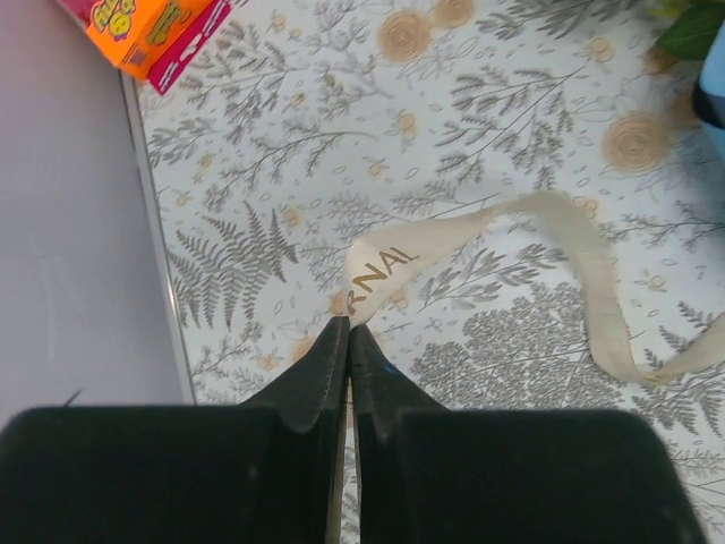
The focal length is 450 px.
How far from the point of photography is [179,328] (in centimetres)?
40.0

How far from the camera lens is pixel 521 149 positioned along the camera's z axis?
1.030 feet

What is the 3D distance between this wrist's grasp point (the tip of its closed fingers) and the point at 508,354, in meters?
0.206

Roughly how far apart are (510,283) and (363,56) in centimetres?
20.8

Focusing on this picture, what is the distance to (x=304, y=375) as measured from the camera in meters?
0.093

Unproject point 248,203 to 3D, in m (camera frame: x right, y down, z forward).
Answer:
(-0.089, -0.061, 0.375)

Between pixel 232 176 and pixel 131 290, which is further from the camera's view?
pixel 131 290

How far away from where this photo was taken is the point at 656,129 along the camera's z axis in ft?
0.951

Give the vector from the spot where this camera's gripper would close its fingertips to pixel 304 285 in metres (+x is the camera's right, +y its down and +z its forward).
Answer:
(-0.039, -0.011, 0.213)

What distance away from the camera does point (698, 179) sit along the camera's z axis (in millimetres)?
284

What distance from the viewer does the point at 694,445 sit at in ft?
0.940

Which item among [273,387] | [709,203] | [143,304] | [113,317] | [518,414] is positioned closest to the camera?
[518,414]

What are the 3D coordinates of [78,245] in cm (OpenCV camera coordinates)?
(-23.2, -2.6, 37.1)

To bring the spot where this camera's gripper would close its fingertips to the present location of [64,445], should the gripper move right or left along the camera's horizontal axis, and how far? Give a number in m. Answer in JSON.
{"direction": "left", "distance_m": 0.020}

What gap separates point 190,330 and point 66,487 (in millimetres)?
385

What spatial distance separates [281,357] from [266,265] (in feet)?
0.253

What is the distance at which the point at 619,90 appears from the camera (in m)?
0.296

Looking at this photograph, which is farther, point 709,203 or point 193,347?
point 193,347

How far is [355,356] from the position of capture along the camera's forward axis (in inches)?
4.24

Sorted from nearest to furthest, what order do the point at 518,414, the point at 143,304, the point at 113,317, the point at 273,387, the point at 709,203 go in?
the point at 518,414 → the point at 273,387 → the point at 709,203 → the point at 113,317 → the point at 143,304

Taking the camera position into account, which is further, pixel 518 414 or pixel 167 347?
pixel 167 347

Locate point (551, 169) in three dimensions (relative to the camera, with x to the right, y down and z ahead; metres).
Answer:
(0.138, -0.074, 0.308)

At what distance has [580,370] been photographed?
305 millimetres

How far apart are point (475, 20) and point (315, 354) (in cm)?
31.1

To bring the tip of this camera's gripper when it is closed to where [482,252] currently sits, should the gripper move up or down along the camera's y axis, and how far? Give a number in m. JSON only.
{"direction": "up", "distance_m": 0.035}

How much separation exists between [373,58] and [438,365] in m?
0.241

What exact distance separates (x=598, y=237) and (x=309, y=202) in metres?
0.213
